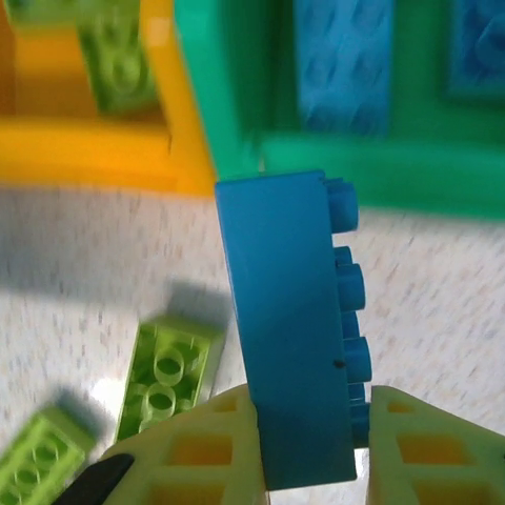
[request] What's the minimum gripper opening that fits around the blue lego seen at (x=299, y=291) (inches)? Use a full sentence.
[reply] The true width of the blue lego seen at (x=299, y=291) is 1.0 in.
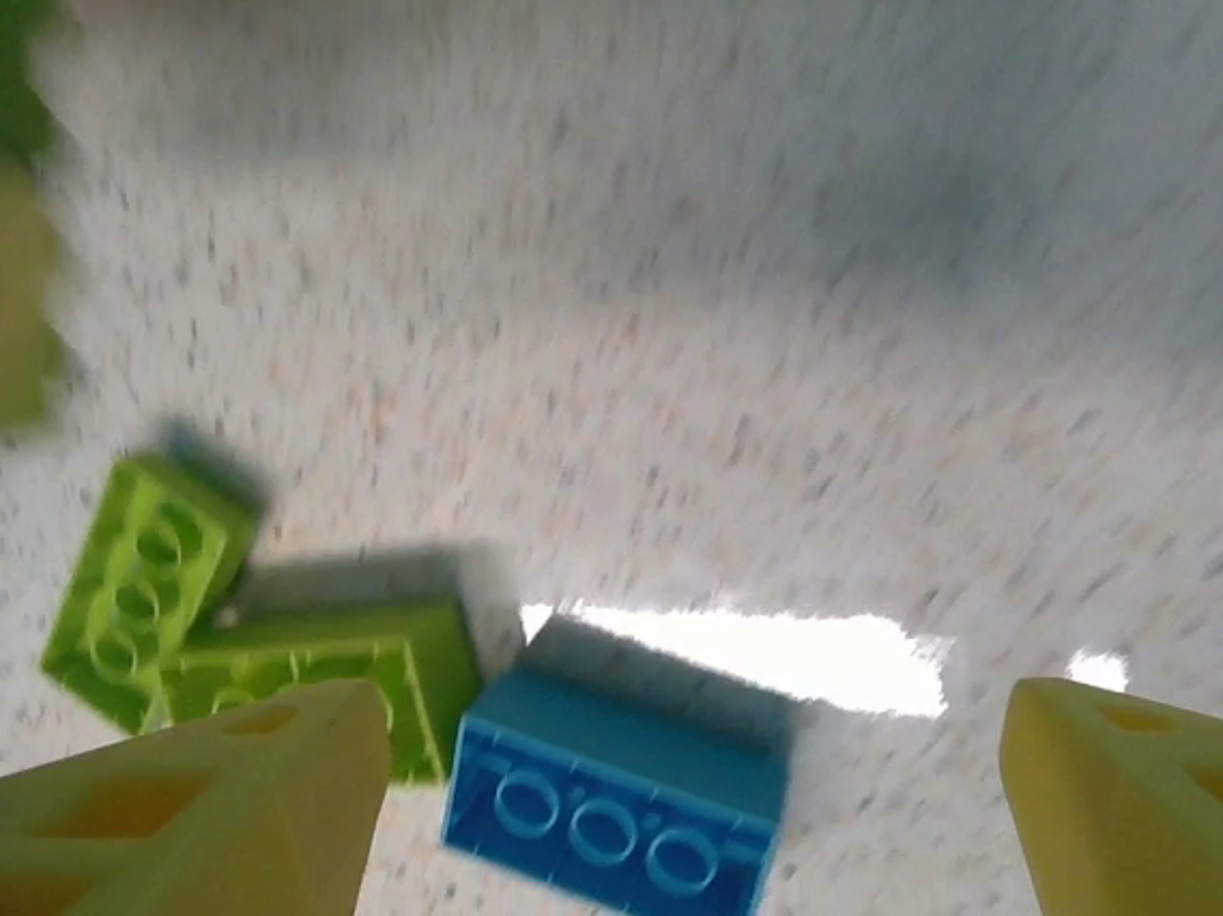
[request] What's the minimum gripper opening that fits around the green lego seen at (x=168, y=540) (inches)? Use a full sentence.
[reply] The true width of the green lego seen at (x=168, y=540) is 1.2 in.
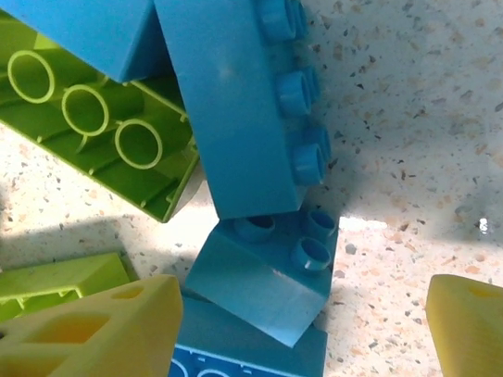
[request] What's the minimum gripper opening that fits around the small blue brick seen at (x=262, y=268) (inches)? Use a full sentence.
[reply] The true width of the small blue brick seen at (x=262, y=268) is 1.2 in.
